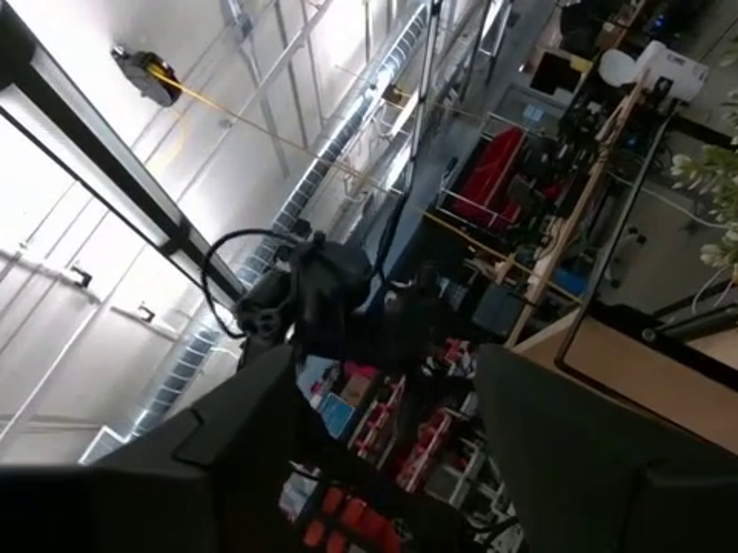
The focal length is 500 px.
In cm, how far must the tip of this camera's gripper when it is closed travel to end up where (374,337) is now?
39.0

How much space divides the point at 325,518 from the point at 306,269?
2530mm

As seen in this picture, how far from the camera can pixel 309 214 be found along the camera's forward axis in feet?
15.854

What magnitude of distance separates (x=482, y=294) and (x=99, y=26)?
2170 mm

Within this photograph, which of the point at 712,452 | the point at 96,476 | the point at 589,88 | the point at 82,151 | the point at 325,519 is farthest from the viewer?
the point at 589,88

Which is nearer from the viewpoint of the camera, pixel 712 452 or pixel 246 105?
pixel 712 452

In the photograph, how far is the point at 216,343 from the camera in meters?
4.204

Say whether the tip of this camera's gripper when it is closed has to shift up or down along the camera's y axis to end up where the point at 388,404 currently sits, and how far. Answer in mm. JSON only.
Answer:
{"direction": "down", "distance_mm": 580}

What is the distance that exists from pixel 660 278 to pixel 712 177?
3402 mm

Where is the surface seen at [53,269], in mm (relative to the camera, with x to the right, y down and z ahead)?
(-1768, -39, 2668)

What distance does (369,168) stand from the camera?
514.2 cm

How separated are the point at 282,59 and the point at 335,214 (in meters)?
1.860

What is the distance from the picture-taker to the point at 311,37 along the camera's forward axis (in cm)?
376.2

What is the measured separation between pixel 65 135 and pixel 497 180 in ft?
13.911

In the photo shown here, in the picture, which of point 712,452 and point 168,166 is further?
point 168,166

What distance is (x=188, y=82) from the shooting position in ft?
9.459

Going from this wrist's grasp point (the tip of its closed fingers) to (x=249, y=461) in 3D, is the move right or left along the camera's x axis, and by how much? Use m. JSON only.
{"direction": "left", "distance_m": 0.021}

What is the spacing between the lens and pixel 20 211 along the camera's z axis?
91.93 inches

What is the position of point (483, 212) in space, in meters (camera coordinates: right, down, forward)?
(1.127, -0.632, 5.028)

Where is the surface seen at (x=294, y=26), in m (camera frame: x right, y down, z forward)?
(-0.539, -1.797, 3.556)

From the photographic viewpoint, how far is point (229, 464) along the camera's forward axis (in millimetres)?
62

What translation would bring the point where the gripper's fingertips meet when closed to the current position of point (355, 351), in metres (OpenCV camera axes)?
(-0.017, 0.056, 0.394)

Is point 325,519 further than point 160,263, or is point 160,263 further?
point 160,263

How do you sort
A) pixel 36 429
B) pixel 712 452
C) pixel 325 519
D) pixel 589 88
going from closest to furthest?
pixel 712 452 < pixel 325 519 < pixel 36 429 < pixel 589 88

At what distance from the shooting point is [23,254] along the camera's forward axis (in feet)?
8.036

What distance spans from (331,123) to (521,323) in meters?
3.018

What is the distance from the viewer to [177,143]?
3030 mm
